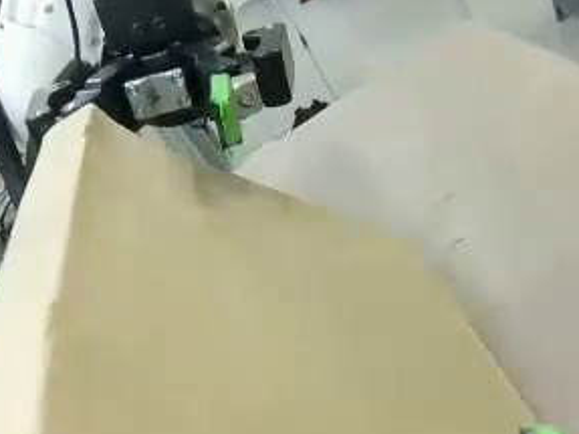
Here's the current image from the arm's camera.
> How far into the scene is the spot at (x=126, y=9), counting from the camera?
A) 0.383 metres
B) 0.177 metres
A
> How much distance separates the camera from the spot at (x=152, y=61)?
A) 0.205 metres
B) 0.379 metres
B
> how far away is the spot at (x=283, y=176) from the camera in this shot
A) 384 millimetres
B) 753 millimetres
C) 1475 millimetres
B
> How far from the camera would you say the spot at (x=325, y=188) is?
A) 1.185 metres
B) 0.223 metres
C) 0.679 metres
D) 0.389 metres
C
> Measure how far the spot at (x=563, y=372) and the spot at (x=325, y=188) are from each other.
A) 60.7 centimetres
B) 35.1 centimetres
B
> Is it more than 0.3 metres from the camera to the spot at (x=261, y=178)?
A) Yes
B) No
A
